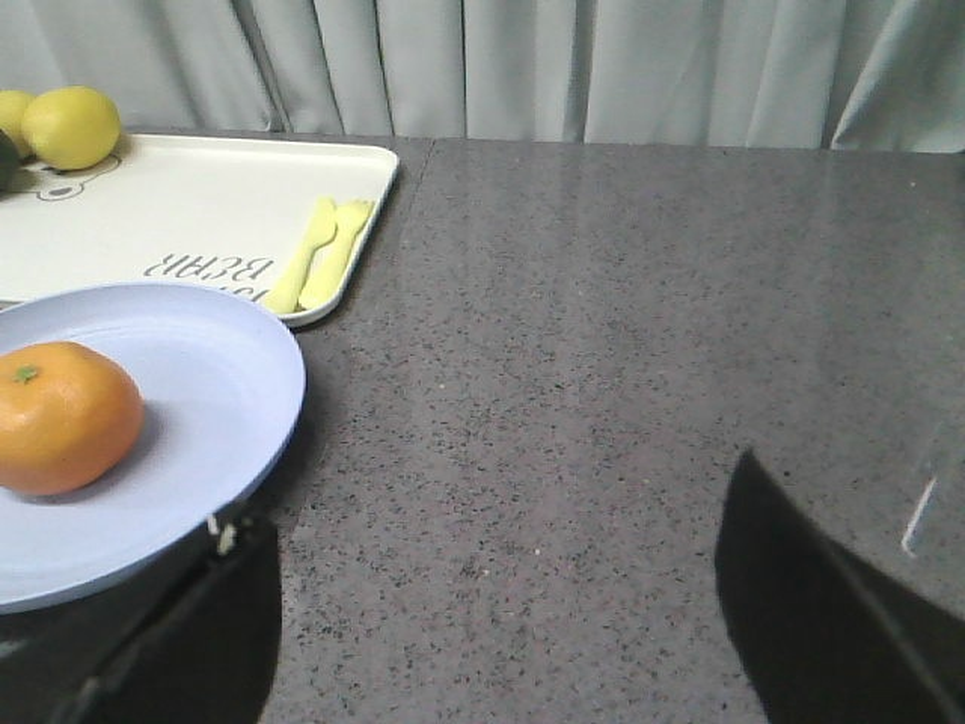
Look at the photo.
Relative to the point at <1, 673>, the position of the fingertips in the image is higher.
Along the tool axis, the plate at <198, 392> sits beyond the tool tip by 28 centimeters.
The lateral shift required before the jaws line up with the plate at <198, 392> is 16 centimeters left.
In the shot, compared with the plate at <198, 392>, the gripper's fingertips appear lower.
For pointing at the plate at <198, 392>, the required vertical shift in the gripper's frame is down.
